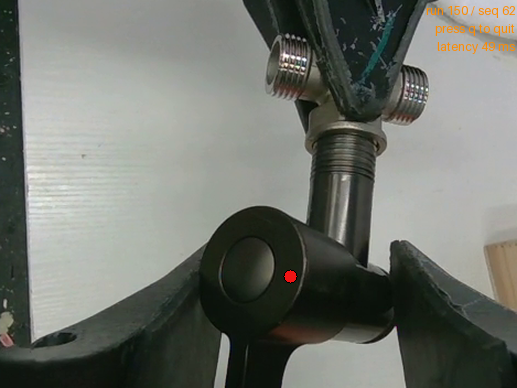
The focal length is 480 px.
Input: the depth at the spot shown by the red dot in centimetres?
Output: 10.8 cm
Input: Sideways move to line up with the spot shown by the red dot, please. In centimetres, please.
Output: 0.4 cm left
